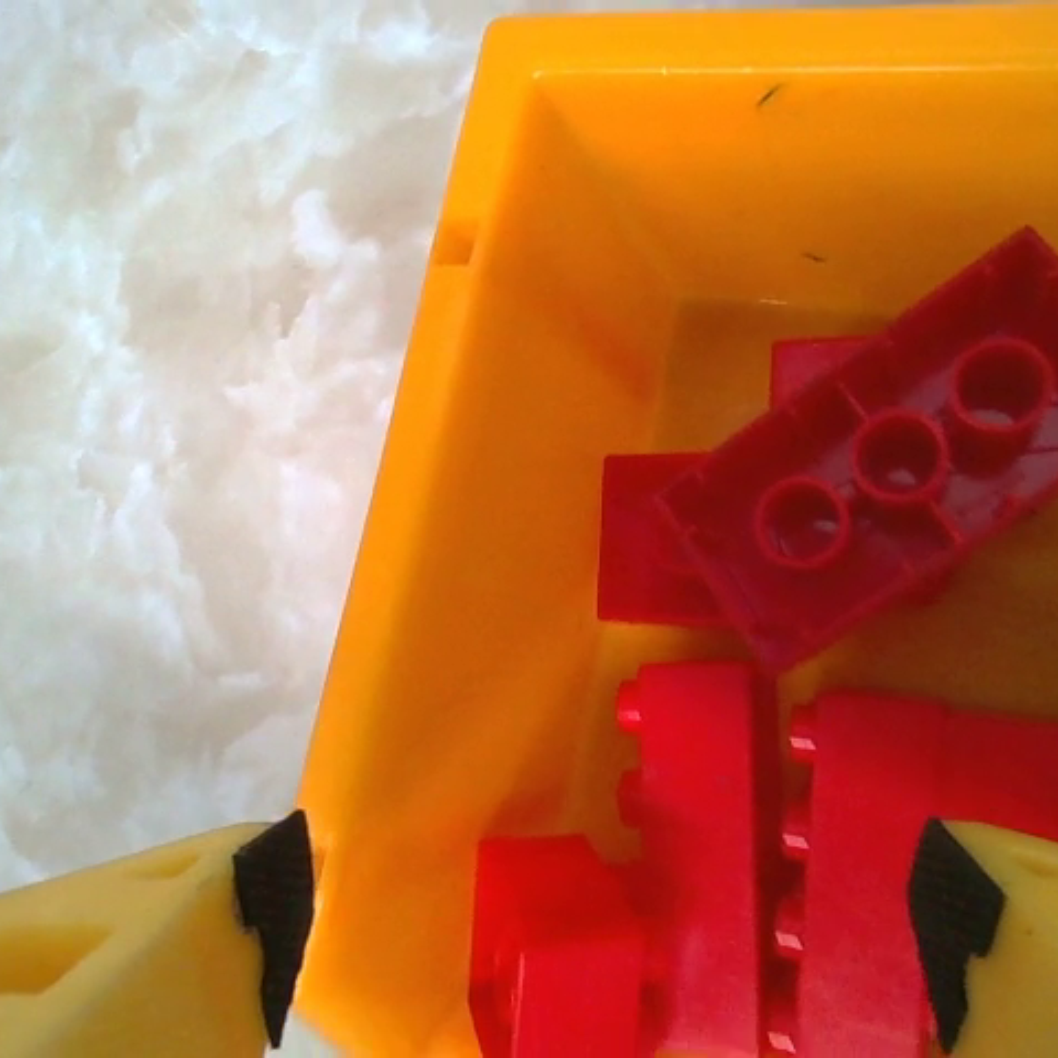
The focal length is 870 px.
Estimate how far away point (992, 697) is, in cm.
15.8
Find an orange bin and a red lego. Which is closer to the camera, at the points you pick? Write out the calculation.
Orange bin: at (686, 188), depth ≈ 14.9 cm
Red lego: at (1006, 386), depth ≈ 11.7 cm
Depths: 11.7 < 14.9
Closer: red lego
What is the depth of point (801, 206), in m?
0.14
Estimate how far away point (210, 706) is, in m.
0.22
